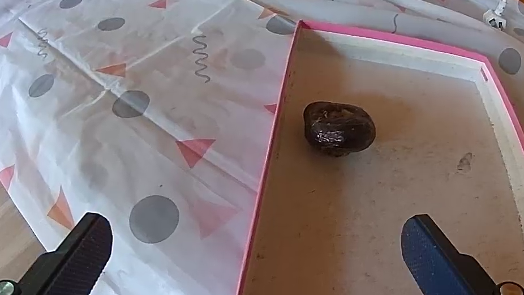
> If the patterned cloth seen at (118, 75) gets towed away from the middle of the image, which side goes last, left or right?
right
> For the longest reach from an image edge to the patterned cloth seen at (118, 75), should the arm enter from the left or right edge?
right
